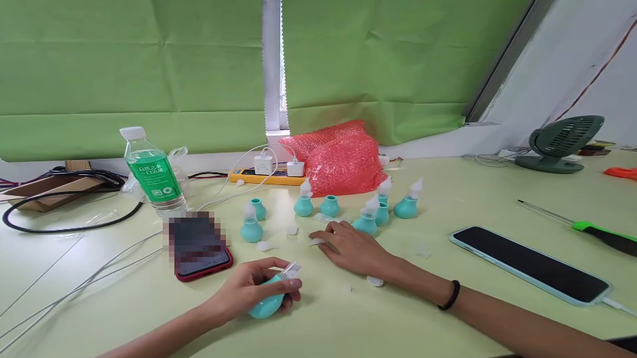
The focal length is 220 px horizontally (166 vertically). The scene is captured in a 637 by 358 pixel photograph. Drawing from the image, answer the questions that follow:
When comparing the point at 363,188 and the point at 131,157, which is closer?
the point at 131,157

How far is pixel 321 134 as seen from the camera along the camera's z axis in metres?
0.621

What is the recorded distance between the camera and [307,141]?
58.2cm

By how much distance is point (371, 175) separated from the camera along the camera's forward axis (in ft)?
1.880

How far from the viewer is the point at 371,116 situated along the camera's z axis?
66.6cm

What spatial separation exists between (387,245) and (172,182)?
1.294 feet

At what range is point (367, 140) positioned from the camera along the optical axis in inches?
22.80

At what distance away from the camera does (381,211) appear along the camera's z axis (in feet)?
1.342

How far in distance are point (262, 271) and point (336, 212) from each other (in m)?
0.226

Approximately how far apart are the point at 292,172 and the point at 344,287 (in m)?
0.348

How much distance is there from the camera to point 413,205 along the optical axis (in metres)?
0.452

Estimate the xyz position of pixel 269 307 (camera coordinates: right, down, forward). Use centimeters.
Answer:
(-5.1, 18.2, 21.4)

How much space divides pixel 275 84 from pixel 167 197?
494mm

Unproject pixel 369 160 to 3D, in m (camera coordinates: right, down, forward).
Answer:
(0.116, -0.057, 0.566)

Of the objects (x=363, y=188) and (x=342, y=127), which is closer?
(x=363, y=188)

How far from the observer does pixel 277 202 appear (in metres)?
0.476

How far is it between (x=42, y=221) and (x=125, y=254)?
10.44 inches

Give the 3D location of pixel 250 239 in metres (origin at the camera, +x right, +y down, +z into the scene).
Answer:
(-0.112, 0.134, 0.335)

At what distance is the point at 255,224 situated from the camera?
338 millimetres

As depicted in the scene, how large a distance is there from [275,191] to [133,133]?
1.077 feet
